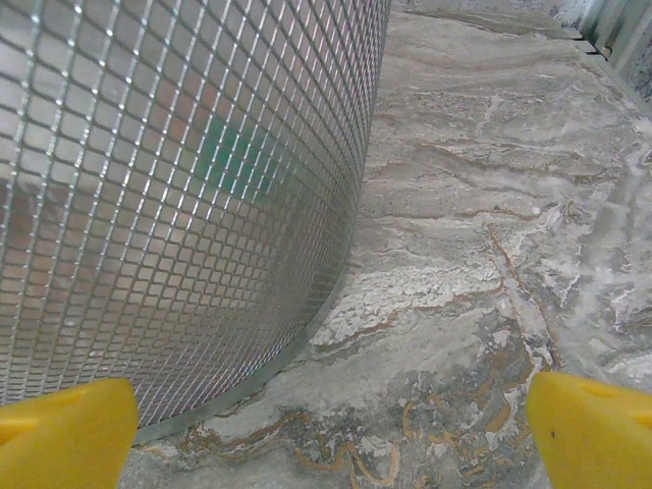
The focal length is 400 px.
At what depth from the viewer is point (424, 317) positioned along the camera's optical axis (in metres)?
0.18

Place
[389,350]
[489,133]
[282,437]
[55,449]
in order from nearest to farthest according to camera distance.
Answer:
[55,449] < [282,437] < [389,350] < [489,133]

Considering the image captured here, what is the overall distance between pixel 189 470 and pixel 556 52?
0.40 metres

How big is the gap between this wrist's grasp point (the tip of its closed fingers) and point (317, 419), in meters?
0.07

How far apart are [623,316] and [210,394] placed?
181mm

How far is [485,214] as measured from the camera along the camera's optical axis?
217 millimetres

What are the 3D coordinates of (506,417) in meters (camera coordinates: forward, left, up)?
(0.150, -0.068, -0.066)

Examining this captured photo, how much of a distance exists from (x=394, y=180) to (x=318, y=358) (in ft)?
0.39

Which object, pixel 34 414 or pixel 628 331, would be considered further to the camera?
pixel 628 331

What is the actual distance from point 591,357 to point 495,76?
23.2cm

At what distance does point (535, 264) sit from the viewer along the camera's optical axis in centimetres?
19.6

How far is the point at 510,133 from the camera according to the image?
0.26 metres

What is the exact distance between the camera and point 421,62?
0.33 meters

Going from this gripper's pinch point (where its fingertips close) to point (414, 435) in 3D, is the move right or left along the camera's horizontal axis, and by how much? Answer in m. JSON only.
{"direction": "right", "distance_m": 0.031}

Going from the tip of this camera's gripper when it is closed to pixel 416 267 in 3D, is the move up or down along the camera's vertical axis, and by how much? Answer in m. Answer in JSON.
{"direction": "up", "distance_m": 0.024}

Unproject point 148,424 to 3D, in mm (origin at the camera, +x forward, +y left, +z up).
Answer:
(142, 64, -64)

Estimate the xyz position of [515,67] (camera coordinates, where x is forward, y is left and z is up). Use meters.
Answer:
(0.319, -0.153, 0.143)

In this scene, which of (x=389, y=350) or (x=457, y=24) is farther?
(x=457, y=24)

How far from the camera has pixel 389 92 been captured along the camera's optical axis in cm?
29.6

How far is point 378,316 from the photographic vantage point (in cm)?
17.8

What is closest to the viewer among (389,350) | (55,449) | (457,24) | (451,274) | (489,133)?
(55,449)

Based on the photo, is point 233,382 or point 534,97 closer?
point 233,382

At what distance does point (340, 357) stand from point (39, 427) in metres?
0.11

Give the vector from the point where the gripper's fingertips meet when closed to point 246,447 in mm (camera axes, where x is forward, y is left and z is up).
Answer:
(51, 31, -39)

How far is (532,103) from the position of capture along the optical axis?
287 millimetres

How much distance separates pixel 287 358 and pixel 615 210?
0.643 feet

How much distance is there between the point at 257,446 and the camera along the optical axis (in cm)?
14.5
